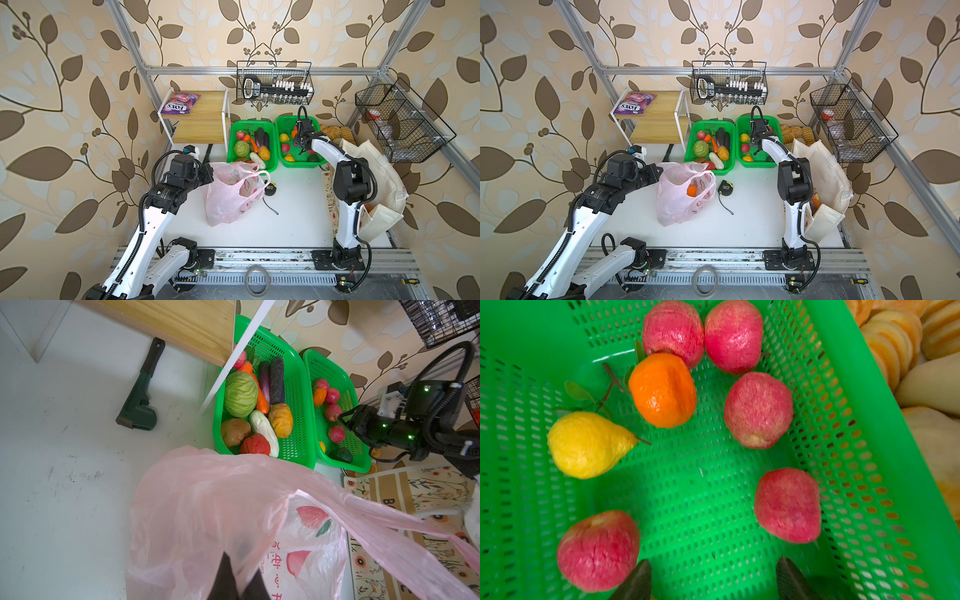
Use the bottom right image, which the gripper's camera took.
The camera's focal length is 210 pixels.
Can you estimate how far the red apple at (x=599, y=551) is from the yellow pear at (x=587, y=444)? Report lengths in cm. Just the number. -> 7.4
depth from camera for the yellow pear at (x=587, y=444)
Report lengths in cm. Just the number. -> 15.9
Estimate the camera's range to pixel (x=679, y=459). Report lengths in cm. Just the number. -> 20.7
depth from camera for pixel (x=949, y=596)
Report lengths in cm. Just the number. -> 10.8
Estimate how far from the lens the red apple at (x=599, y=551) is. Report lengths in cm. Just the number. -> 13.9
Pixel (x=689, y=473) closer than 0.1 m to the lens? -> no
